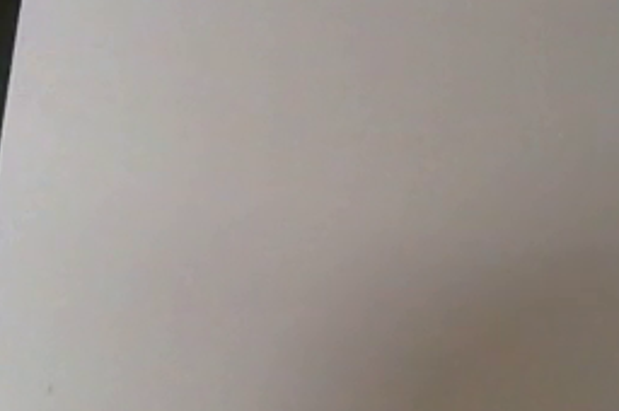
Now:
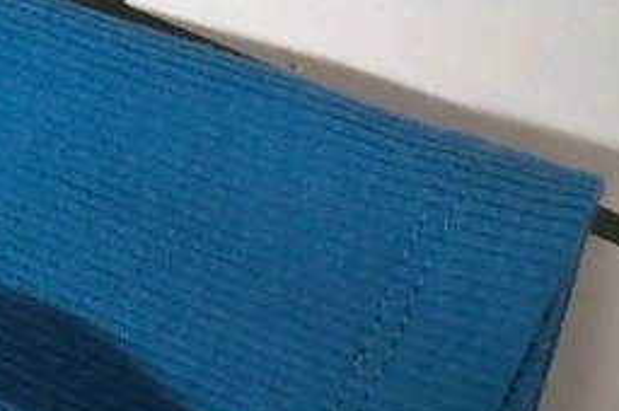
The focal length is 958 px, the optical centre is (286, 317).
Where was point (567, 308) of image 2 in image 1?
out of view
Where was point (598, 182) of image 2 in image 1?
out of view
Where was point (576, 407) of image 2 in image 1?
out of view
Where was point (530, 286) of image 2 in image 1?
out of view
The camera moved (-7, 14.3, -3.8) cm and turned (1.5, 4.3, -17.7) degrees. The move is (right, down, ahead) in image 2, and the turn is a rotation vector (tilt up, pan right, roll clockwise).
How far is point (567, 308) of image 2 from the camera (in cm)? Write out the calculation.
Same point in image 1: out of view, so can't triangulate
Estimated depth ≈ 12.1 cm
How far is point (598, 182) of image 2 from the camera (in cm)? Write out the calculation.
Same point in image 1: out of view, so can't triangulate
Estimated depth ≈ 11.6 cm
